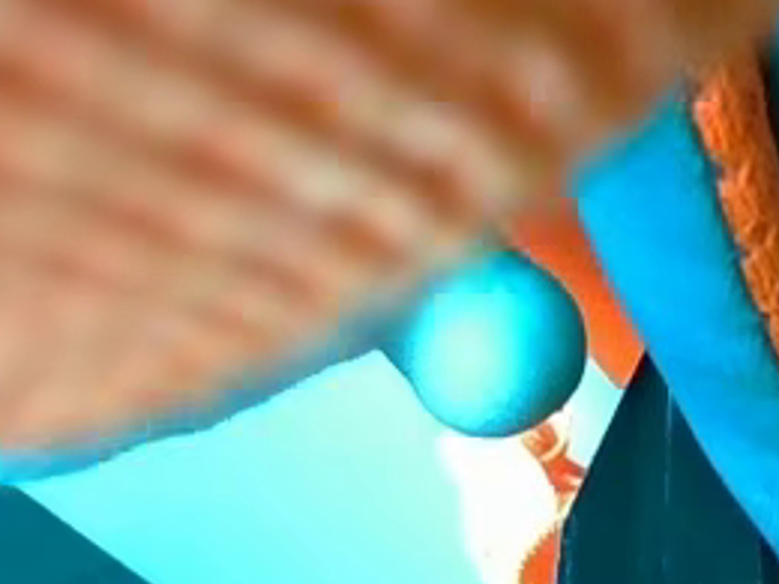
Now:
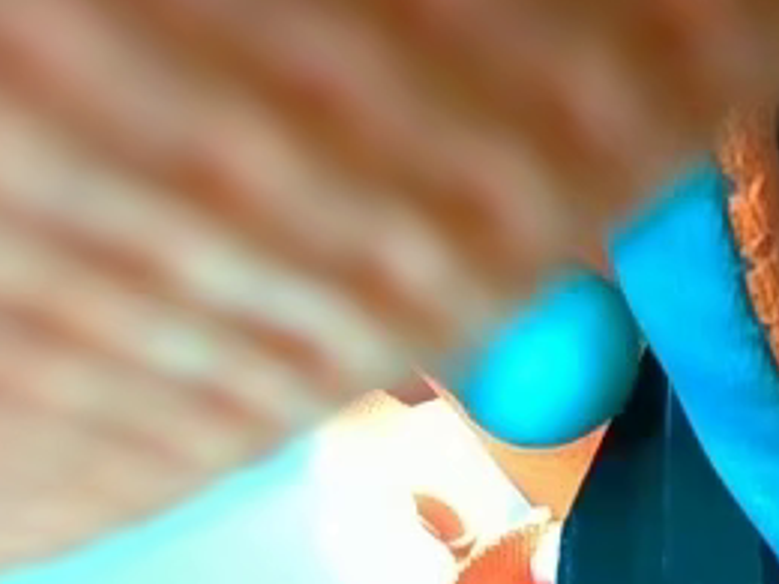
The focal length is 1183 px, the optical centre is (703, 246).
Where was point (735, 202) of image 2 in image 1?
moved
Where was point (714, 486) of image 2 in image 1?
on the gripper
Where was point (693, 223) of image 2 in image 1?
moved
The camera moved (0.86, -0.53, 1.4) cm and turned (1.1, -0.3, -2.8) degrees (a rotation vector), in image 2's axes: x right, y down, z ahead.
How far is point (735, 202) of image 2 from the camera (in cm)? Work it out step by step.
Match in image 1: it moved, so can't triangulate
Estimated depth ~ 7.3 cm
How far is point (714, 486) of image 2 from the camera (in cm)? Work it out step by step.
Match in image 1: it moves with the camera, so can't triangulate
Estimated depth ~ 8.8 cm
